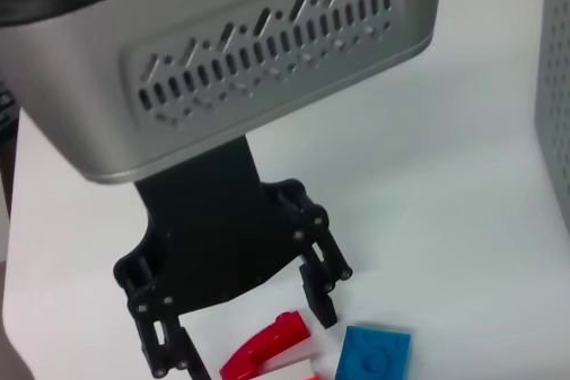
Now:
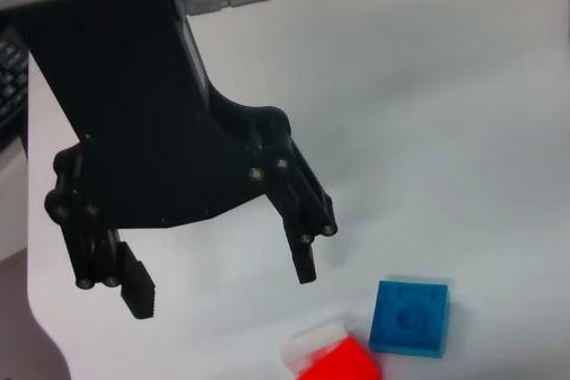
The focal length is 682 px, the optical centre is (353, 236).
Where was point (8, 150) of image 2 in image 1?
out of view
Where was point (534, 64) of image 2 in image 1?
[501, 138]
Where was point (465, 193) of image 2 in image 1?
[432, 250]
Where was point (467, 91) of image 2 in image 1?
[440, 156]
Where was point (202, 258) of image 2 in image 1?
hidden
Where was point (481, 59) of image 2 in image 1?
[454, 128]
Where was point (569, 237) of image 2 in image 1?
[524, 298]
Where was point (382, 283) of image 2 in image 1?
[349, 329]
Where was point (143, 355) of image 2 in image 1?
out of view
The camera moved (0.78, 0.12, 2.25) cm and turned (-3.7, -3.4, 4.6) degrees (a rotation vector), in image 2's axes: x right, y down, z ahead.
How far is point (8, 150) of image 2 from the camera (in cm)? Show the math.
Same point in image 1: out of view, so can't triangulate
Depth by eye ~ 71.6 cm
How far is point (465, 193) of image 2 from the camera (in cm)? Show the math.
Same point in image 1: (432, 250)
Lens distortion: small
Without the rotation = (432, 250) rotated by (3.7, 3.4, -4.6) degrees = (473, 198)
Disparity in x = 473 - 465 = 8 px, too small to triangulate
Depth by eye ~ 33.0 cm
